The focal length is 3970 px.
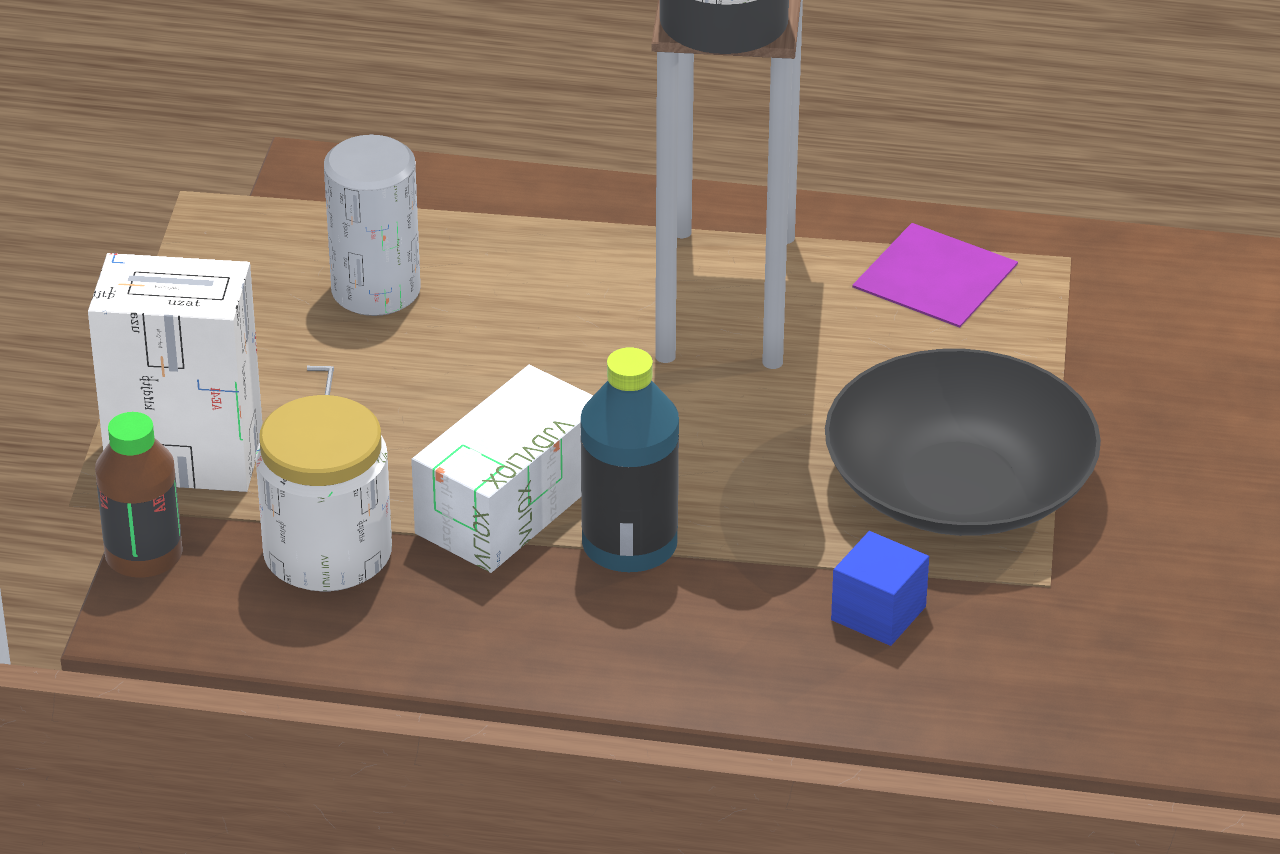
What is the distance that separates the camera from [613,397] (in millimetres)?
2629

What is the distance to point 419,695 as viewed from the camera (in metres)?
2.61

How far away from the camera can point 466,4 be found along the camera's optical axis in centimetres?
470.5

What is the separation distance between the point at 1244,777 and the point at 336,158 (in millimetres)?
800

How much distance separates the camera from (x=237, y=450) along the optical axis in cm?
273.9

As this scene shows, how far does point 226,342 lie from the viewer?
267.8 centimetres

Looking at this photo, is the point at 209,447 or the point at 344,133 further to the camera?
the point at 344,133

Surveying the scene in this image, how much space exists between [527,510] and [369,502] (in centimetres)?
12.0

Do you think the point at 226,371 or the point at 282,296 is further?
the point at 282,296

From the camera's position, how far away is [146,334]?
268.0cm

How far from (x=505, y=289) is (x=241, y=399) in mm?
296

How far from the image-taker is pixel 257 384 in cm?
277.6

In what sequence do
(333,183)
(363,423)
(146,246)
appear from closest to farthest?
(363,423) < (333,183) < (146,246)

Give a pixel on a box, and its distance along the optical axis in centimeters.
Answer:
(181, 361), 269.3 centimeters

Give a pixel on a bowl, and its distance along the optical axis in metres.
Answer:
[962,440], 2.802 metres

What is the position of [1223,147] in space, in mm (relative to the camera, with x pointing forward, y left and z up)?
(4486, -660, 316)

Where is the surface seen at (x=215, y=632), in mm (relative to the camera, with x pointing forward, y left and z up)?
(2656, 284, -138)

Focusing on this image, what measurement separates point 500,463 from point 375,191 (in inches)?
10.50

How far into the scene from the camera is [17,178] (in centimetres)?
443.6
